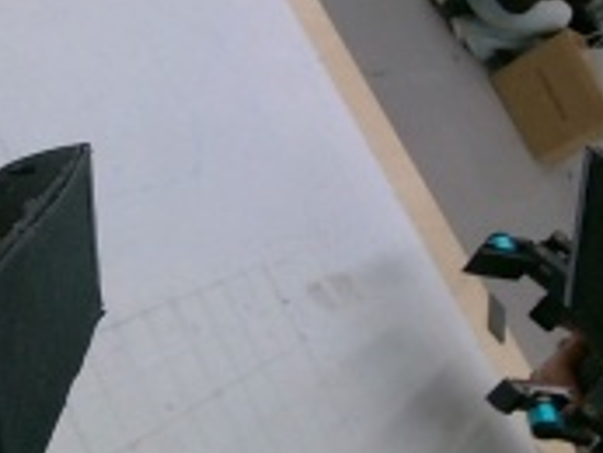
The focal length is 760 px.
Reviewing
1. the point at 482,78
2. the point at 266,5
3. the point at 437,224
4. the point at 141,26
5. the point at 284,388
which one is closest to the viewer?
the point at 284,388

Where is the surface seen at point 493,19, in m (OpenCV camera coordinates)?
(0.732, -0.797, 2.882)

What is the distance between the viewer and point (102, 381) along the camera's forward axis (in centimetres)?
31.7

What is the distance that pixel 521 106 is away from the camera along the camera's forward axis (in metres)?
2.94

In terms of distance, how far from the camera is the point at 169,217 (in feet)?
1.29

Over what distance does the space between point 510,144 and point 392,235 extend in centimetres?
247.7

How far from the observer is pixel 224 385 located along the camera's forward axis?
371 mm

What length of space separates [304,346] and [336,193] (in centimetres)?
13.8

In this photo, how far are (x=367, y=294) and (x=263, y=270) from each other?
0.322 feet

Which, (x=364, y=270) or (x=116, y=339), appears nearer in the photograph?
(x=116, y=339)

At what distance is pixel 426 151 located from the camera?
91.66 inches

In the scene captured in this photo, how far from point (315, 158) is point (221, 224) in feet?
0.44

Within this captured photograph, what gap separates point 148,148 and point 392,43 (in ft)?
7.40

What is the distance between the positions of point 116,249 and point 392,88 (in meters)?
2.08

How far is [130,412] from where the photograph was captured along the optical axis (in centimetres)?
32.1

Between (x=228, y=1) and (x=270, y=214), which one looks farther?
(x=228, y=1)

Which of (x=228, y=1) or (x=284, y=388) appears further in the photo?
(x=228, y=1)

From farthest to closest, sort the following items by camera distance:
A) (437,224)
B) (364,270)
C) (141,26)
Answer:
(437,224) → (364,270) → (141,26)

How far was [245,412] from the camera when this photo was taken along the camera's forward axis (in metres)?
0.37

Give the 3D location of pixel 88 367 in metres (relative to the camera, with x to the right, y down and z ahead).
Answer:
(-0.088, 0.058, 0.314)

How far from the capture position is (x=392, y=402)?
0.47 metres

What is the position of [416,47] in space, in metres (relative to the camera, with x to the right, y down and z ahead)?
(0.409, -0.645, 2.691)

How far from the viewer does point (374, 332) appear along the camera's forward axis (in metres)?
0.49
